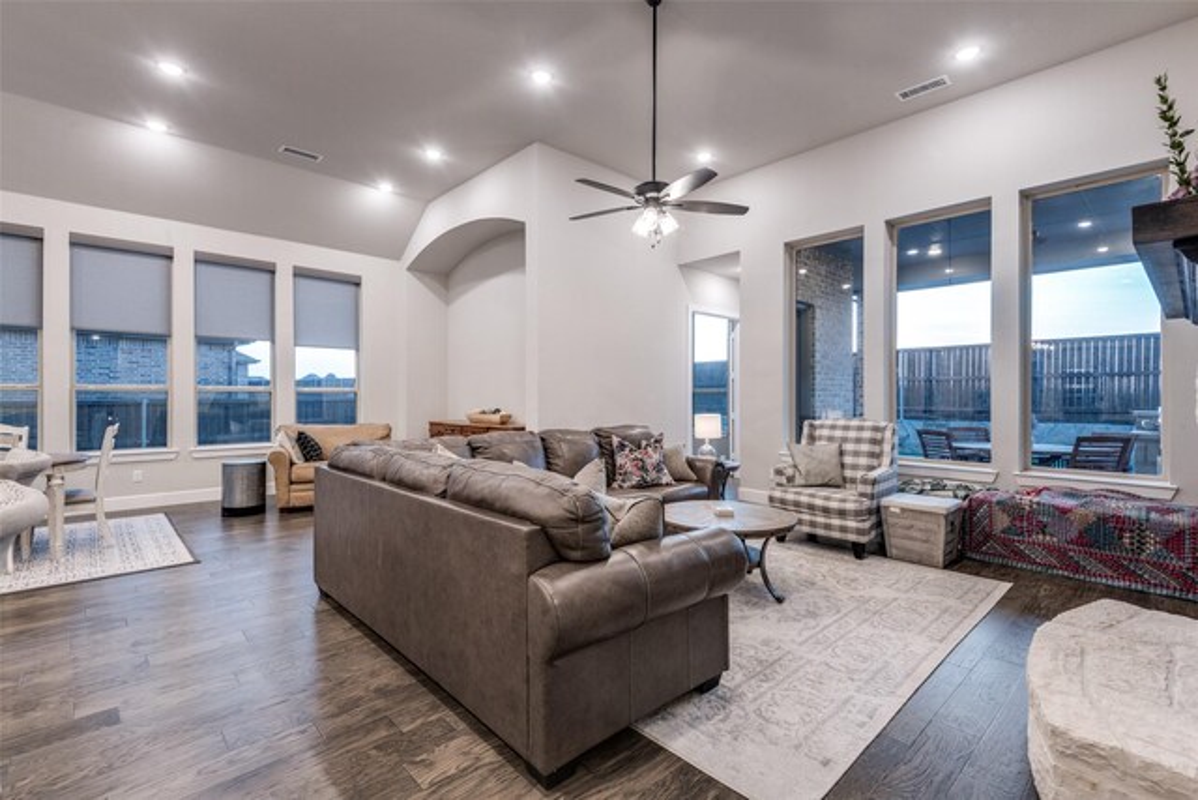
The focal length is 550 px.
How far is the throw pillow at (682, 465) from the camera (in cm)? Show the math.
Edges: (669, 445), (686, 481)
True size ≈ 35.9 cm
Apparent size = √((686 − 669)² + (481 − 445)²) = 40 px
Depth = focal length × true size ÷ apparent size = 550 × 35.9 ÷ 40 = 493.6 cm
